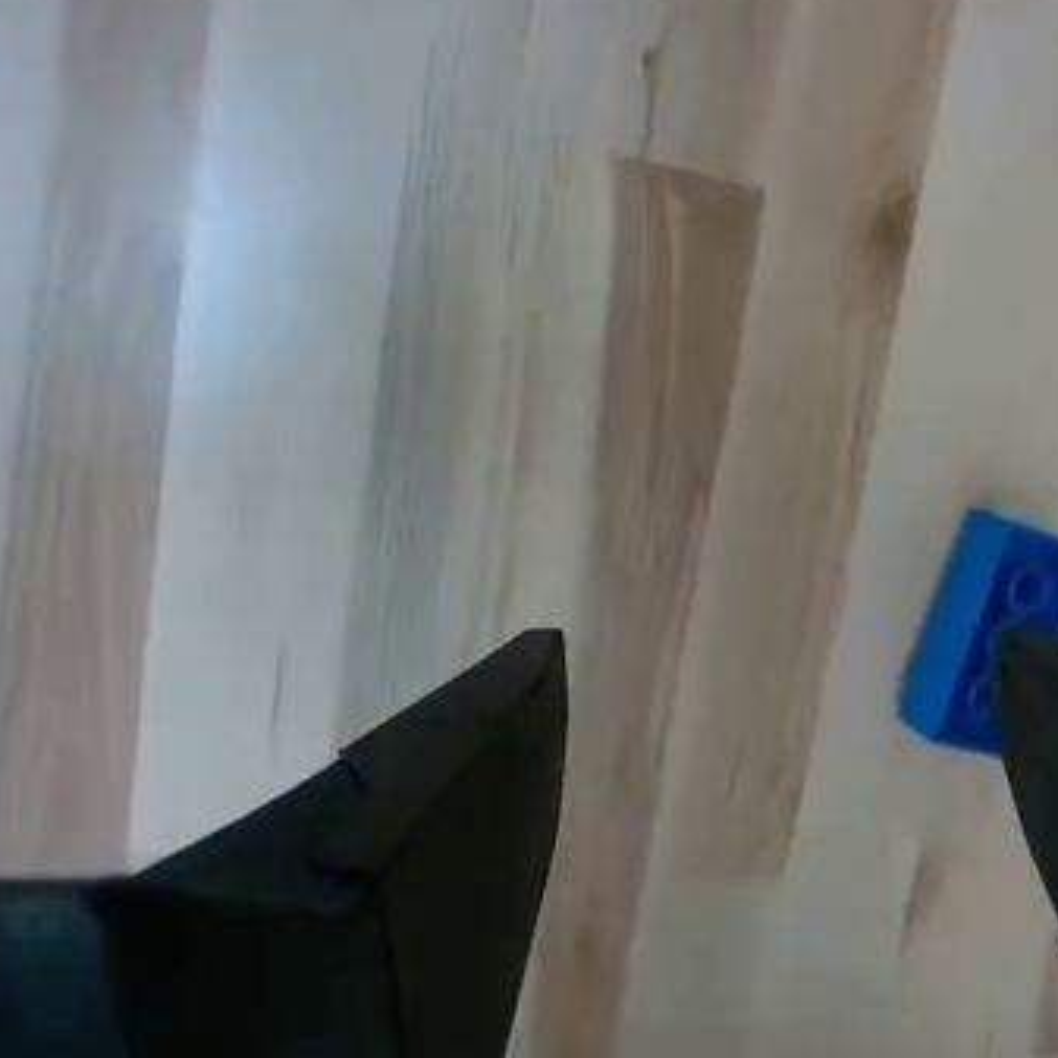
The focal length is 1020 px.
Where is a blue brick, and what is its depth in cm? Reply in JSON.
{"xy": [1021, 569], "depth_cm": 27.4}
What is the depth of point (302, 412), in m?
0.233
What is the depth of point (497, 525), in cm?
25.1
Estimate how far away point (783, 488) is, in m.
0.273
